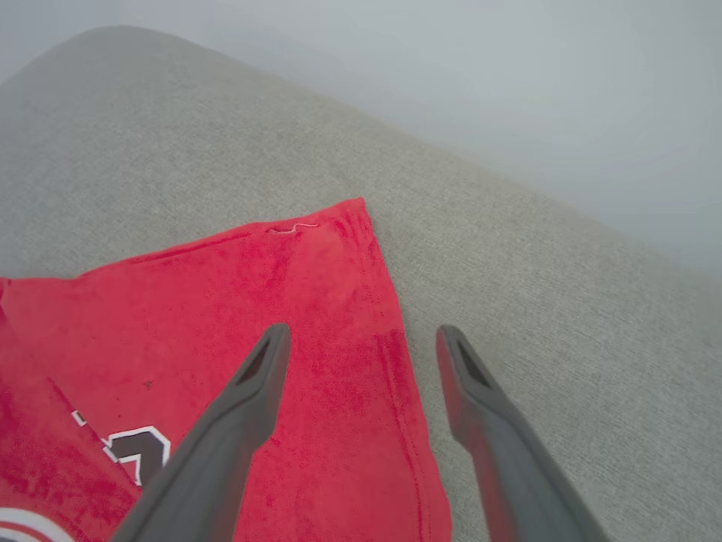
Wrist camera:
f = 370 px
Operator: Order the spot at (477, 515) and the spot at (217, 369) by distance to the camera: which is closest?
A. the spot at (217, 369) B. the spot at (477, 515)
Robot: B.
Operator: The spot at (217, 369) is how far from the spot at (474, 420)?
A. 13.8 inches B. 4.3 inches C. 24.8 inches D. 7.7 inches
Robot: D.
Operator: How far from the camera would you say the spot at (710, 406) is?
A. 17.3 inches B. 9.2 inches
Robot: B.
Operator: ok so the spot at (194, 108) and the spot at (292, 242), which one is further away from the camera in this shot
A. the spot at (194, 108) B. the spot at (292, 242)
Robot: A.
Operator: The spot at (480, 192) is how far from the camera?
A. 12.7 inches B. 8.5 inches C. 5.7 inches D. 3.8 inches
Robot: A.
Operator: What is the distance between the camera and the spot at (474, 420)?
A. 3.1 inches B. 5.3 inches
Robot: A.
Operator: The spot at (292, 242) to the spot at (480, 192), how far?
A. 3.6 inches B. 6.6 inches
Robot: B.
